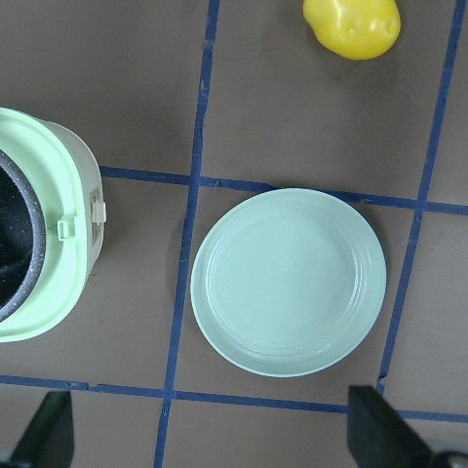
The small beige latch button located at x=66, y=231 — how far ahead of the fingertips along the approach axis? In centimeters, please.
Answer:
Roughly 13 cm.
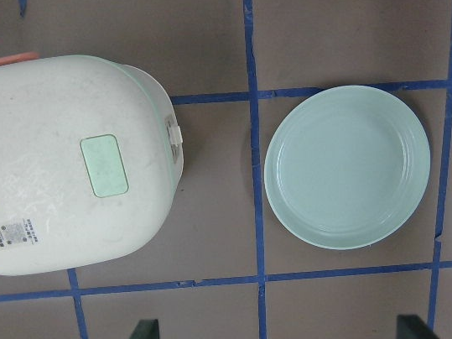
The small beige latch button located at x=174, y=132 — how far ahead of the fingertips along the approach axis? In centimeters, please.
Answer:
Roughly 22 cm.
